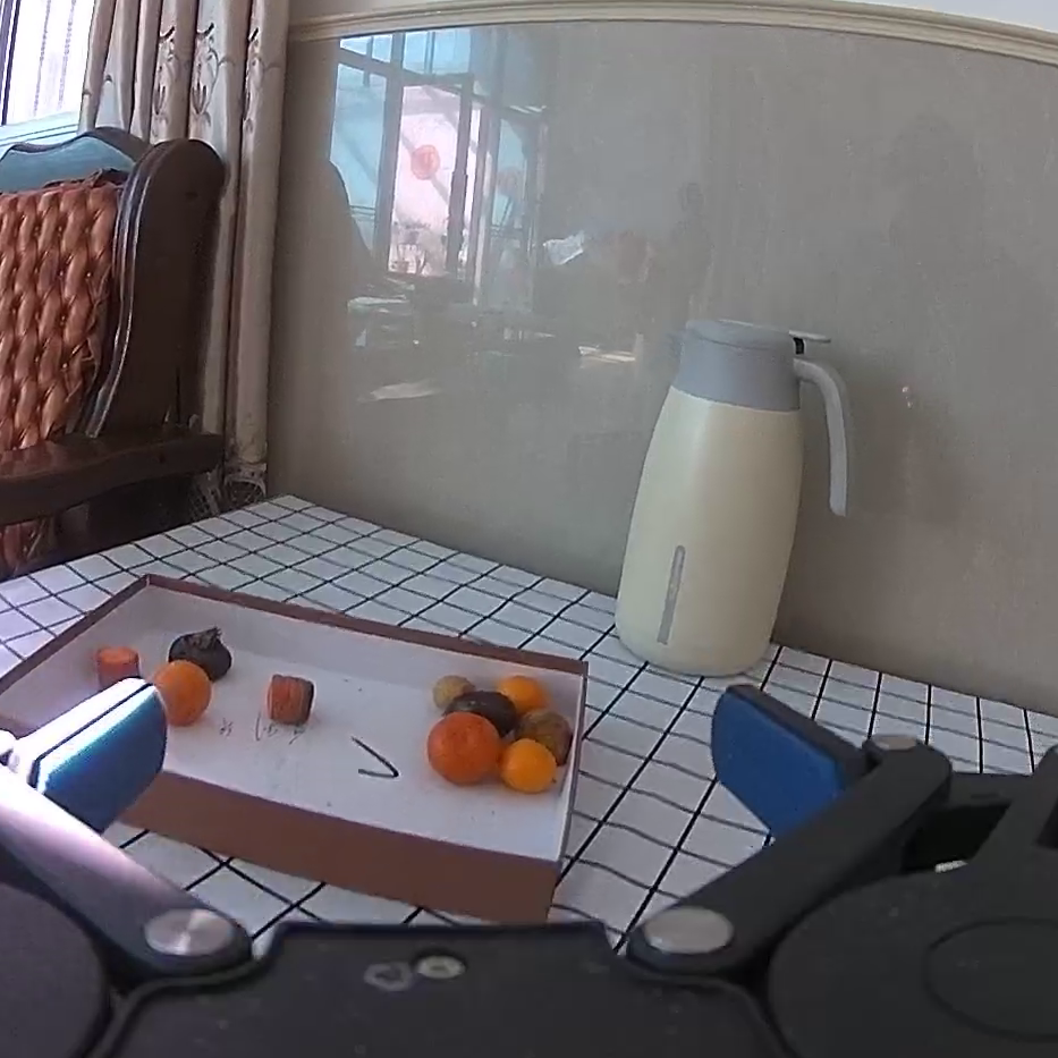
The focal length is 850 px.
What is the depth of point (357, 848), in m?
0.38
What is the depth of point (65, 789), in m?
0.09
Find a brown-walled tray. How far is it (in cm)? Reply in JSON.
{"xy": [491, 870], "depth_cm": 36.8}
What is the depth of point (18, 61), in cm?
142.7
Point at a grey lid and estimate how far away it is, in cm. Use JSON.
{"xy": [736, 363], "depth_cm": 58.8}
